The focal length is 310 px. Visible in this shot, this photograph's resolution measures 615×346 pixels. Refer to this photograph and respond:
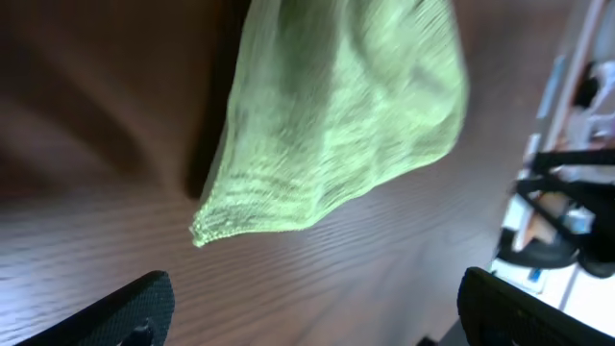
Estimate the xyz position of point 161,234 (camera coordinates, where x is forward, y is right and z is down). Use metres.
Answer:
(0.134, -0.064, 0.026)

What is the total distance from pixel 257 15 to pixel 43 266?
0.384ft

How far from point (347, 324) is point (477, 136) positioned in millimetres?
286

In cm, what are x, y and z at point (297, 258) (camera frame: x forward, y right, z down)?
(20.6, -0.9, 5.6)

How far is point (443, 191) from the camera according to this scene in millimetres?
371

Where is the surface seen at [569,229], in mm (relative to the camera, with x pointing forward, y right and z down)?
(246, 207, 44)

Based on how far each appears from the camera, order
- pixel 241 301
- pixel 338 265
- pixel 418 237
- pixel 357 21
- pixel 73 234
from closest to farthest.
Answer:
pixel 73 234, pixel 357 21, pixel 241 301, pixel 338 265, pixel 418 237

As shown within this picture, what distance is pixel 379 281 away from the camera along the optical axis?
313mm

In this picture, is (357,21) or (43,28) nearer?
(43,28)

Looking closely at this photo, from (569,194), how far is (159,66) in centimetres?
24.3

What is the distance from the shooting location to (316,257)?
0.222 meters

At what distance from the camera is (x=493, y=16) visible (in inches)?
12.87

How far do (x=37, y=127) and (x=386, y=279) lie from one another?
1.014 ft

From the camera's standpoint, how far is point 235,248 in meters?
0.166

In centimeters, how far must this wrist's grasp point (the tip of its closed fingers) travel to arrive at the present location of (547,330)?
5.9

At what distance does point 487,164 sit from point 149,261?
0.496 meters

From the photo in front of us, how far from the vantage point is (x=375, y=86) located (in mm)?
192

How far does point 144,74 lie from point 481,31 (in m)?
0.330

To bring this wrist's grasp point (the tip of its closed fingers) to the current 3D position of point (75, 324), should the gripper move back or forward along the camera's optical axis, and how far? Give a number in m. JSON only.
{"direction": "back", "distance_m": 0.030}

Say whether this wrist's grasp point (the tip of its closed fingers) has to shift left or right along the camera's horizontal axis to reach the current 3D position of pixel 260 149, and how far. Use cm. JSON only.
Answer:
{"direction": "left", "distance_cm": 2.2}

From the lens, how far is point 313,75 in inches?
5.70

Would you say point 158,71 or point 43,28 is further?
point 158,71

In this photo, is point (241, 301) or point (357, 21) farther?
point (241, 301)

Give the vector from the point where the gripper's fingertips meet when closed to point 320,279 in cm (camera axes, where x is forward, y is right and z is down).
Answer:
(13.9, 0.9, 4.5)

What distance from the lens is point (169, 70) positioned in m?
0.116

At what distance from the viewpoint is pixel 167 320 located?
97mm

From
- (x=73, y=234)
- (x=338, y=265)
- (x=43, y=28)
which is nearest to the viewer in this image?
(x=43, y=28)
